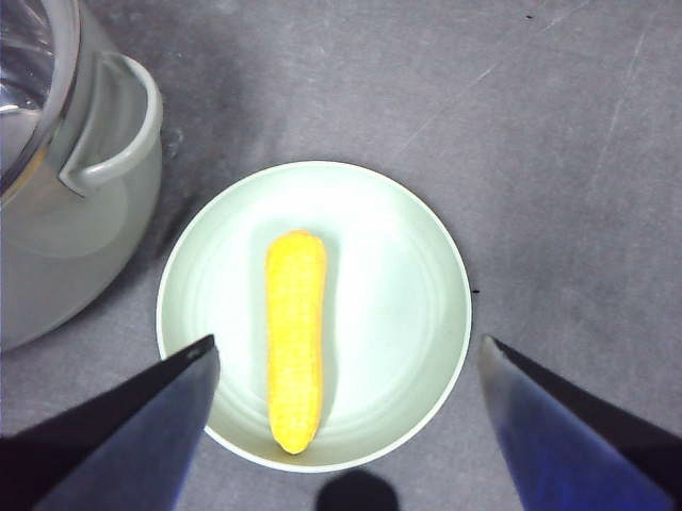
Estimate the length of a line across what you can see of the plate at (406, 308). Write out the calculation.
True size ≈ 20.1 cm
Edge pixels: (237, 182), (397, 447)
Size in pixels = √((397 − 237)² + (447 − 182)²) = 310 px
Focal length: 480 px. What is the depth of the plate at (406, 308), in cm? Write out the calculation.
Distance from the camera = focal length × true size / size in pixels = 480 × 20.1 / 310 = 31.1 cm
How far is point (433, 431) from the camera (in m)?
0.31
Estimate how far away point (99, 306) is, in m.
0.33
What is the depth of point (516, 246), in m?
0.35
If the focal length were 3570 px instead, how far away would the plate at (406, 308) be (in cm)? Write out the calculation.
Distance from the camera = focal length × true size / size in pixels = 3570 × 20.1 / 310 = 231.5 cm
